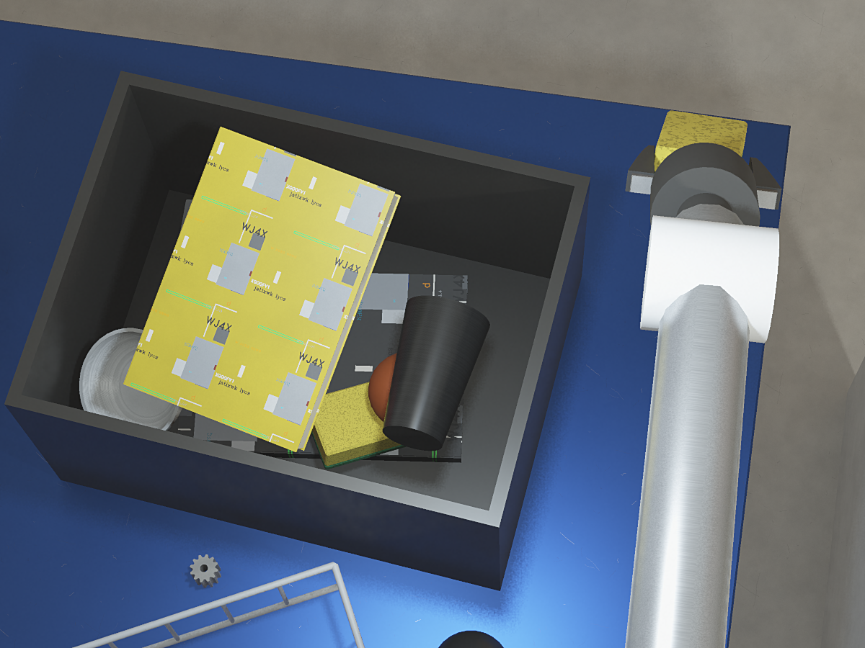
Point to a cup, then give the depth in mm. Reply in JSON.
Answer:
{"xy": [432, 369], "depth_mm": 1685}

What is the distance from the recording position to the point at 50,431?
168.5 cm

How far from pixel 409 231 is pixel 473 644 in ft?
1.26

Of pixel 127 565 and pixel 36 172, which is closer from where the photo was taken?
pixel 127 565

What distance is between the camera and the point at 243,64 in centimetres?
198.1

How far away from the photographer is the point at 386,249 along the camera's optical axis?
190.8 cm

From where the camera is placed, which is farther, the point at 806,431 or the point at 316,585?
the point at 806,431

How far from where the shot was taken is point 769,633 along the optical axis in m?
2.54

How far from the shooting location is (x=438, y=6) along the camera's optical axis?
9.328ft

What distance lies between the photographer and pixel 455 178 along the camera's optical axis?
68.39 inches

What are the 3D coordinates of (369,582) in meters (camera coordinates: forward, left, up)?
(1.806, 0.054, -0.224)

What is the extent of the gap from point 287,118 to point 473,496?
37.2 cm

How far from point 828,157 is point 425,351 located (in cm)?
120.5

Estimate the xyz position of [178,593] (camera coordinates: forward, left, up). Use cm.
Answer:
(180.8, 22.0, -23.3)

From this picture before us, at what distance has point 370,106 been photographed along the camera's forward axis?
196.1cm

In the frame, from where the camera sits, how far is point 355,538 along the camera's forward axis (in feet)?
5.76

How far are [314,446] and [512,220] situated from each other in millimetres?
263

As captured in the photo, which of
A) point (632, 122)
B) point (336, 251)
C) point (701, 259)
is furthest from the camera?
point (632, 122)
